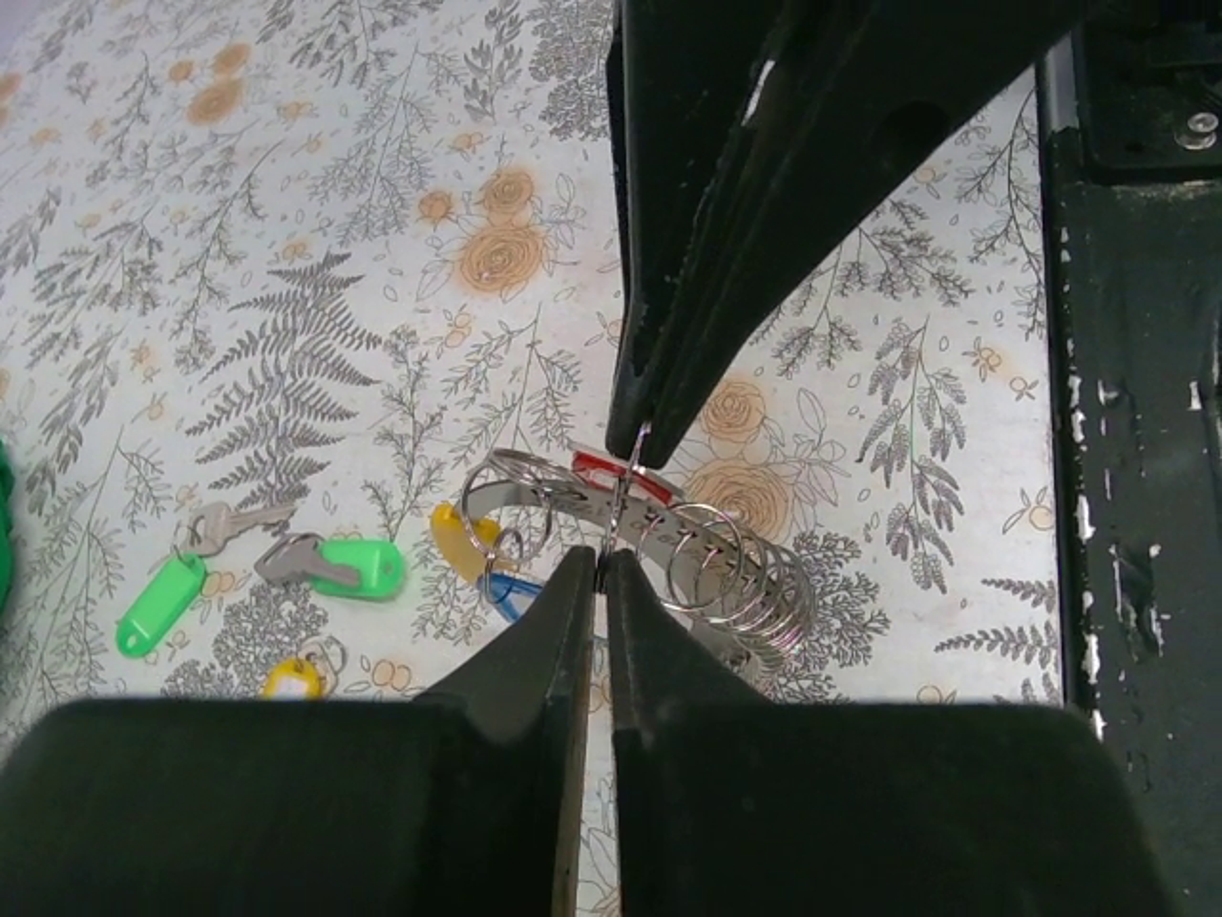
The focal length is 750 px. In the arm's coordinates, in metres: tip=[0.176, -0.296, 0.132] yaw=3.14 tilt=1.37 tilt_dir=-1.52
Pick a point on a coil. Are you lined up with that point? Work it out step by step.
Coil: pixel (673, 535)
Spot straight below the gripper: (684, 682)
Gap right in the picture ~ 0.015 m
Gap up in the picture ~ 0.006 m
Picture right, in the arm's axes = (cos(yaw), sin(yaw)) = (cos(3.14), sin(3.14)) = (-1.000, 0.002)
Picture up, in the arm's axes = (-sin(yaw), cos(yaw)) = (-0.002, -1.000)
Move = gap right * picture right + gap up * picture up = 0.015 * (-1.000, 0.002) + 0.006 * (-0.002, -1.000) = (-0.015, -0.006) m
New position = tip + move = (0.176, -0.296) + (-0.015, -0.006) = (0.161, -0.302) m
Distance to move = sqrt((-0.015)**2 + (-0.006)**2) = 0.016 m
Lined up (within 0.02 m)? 0.016 < 0.02, so yes
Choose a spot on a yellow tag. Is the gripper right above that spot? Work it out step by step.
Yellow tag: pixel (294, 679)
Spot straight below the gripper: (684, 682)
Gap right in the picture ~ -0.147 m
Gap up in the picture ~ 0.007 m
Picture right, in the arm's axes = (cos(yaw), sin(yaw)) = (cos(3.14), sin(3.14)) = (-1.000, 0.002)
Picture up, in the arm's axes = (-sin(yaw), cos(yaw)) = (-0.002, -1.000)
Move = gap right * picture right + gap up * picture up = -0.147 * (-1.000, 0.002) + 0.007 * (-0.002, -1.000) = (0.147, -0.007) m
New position = tip + move = (0.176, -0.296) + (0.147, -0.007) = (0.323, -0.303) m
Distance to move = sqrt(0.147**2 + (-0.007)**2) = 0.147 m
Lined up (within 0.02 m)? 0.147 >= 0.02, so no
